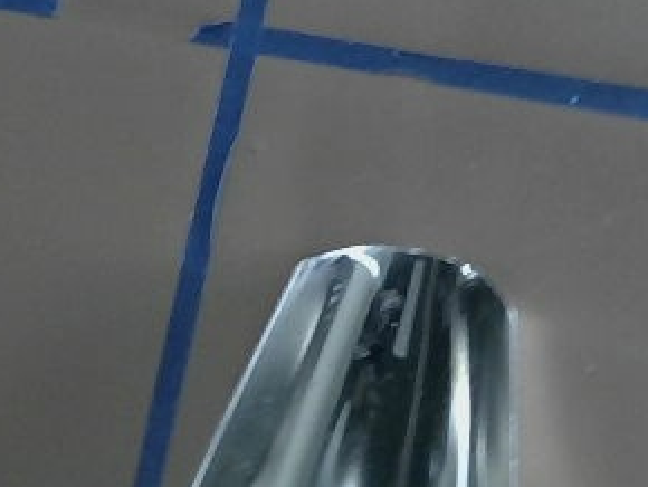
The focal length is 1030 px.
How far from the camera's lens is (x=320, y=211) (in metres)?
0.348

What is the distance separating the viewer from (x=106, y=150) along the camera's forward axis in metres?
0.370

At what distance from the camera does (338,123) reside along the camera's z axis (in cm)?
34.8

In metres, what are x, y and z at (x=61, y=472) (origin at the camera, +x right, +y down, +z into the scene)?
(-0.091, 0.080, 0.366)

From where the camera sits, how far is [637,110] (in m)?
0.323

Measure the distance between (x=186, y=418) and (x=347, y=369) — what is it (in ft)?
0.212

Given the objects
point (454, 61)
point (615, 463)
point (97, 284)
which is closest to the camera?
point (615, 463)

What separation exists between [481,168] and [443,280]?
0.130 feet

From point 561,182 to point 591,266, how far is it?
2.9cm

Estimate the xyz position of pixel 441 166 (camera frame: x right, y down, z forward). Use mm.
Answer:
(39, -25, 338)

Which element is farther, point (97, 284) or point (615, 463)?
point (97, 284)

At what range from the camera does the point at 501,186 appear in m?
0.333

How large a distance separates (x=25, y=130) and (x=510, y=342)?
18.8 cm

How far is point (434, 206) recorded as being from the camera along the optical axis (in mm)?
338

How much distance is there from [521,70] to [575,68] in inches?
0.68

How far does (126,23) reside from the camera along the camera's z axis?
1.219 feet

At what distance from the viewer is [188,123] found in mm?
363

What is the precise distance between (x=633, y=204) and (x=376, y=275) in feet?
0.278

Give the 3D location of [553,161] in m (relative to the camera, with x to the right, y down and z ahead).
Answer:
(0.074, -0.026, 0.329)

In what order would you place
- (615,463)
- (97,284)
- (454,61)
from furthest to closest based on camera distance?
(97,284)
(454,61)
(615,463)

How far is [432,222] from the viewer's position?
33.8 cm

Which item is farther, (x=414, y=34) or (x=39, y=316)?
(x=39, y=316)

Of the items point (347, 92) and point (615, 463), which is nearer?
point (615, 463)
